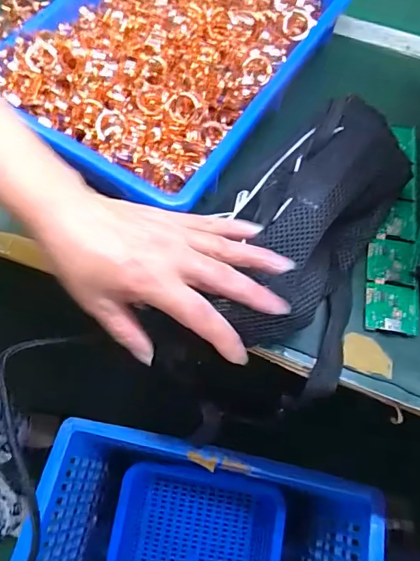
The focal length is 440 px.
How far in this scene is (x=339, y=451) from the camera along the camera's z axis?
2.207 feet

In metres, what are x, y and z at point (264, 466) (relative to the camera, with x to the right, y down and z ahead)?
(0.077, 0.263, 0.625)

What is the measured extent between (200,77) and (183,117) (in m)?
0.04

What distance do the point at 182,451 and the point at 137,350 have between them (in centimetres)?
38.3

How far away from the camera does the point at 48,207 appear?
268 millimetres

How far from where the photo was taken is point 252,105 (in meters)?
0.41

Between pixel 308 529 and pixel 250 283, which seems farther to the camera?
pixel 308 529

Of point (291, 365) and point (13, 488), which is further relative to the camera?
point (13, 488)

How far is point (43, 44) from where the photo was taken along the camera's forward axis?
16.00 inches

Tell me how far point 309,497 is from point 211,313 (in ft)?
2.19

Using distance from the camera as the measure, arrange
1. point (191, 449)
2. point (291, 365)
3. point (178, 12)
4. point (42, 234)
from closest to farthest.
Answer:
point (42, 234) < point (291, 365) < point (178, 12) < point (191, 449)

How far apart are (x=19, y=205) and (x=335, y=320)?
26.6 cm

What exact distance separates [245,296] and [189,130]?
0.634ft

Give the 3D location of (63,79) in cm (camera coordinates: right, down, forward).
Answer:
(-13.6, -18.6, 41.1)

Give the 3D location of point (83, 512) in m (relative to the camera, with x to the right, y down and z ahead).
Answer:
(-0.229, 0.421, 0.804)

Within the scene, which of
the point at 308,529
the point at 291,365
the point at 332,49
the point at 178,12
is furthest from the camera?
the point at 308,529

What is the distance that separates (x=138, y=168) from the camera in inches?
15.12

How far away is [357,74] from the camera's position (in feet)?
1.83

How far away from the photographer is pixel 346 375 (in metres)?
0.38

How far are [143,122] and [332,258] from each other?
0.694 feet

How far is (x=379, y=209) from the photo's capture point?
40.5 centimetres

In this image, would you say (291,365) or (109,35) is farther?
(109,35)

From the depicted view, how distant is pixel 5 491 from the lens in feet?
2.80
